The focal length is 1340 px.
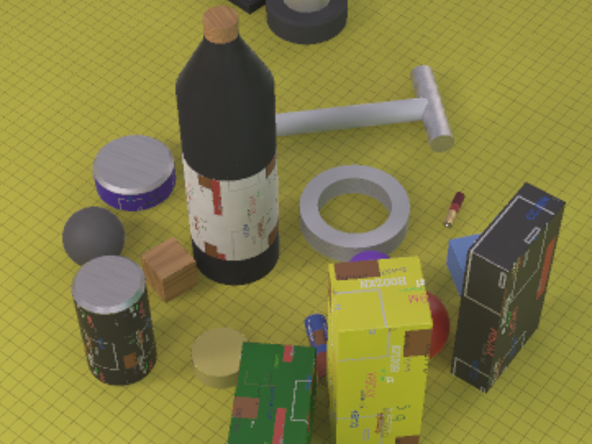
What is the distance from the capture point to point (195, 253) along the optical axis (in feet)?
4.365

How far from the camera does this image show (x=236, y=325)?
1301 millimetres

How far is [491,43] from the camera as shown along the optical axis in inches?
61.47

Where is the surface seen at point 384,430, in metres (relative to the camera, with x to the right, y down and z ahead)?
(0.077, 0.182, 1.169)

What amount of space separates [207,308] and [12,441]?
22.8cm

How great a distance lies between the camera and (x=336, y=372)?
1103mm

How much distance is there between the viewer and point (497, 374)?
4.094 feet

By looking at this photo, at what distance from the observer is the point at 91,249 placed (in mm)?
1306

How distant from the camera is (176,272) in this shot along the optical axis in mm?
1297

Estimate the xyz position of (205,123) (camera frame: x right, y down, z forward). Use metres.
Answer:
(-0.078, -0.085, 1.163)

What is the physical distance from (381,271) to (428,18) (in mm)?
582

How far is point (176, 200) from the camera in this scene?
140.7 centimetres

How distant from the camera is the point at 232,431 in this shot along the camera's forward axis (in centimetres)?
113.4

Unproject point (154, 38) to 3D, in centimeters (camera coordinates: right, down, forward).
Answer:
(-16.5, -21.5, 157.2)
